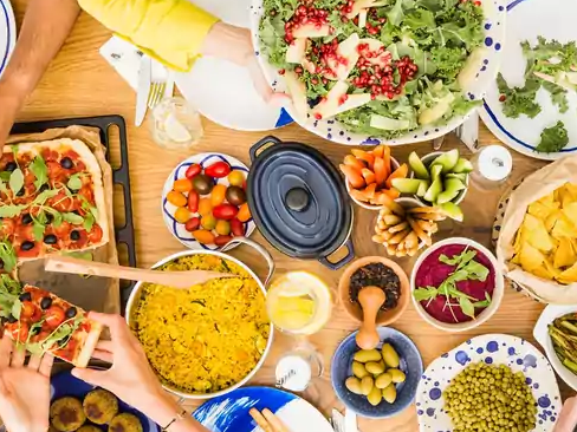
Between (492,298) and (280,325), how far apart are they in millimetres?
495

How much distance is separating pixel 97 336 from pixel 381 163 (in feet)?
2.55

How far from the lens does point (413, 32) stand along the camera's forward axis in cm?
166

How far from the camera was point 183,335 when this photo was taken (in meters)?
1.91

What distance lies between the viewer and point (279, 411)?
1.89 metres

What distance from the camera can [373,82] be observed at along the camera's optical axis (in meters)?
1.68

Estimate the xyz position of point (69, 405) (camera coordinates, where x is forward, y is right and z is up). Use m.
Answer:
(1.96, -0.52, -0.46)

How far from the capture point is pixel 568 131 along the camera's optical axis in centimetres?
180

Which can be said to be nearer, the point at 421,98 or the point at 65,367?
the point at 421,98

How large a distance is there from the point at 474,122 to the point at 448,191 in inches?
9.1

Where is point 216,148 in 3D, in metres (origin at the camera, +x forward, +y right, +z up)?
(1.97, -0.17, 0.16)

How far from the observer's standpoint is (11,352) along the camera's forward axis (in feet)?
6.36

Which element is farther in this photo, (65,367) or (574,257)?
(65,367)

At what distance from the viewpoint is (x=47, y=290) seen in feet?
6.51

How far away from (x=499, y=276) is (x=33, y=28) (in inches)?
48.9

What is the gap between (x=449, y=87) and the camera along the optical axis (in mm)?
1677

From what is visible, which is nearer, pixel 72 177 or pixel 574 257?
pixel 574 257

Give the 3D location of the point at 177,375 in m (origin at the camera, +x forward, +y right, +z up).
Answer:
(1.90, -0.26, -0.38)

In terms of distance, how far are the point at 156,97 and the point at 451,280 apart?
33.1 inches

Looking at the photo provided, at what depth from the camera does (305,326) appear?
6.06 ft

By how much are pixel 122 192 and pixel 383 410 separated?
82 centimetres
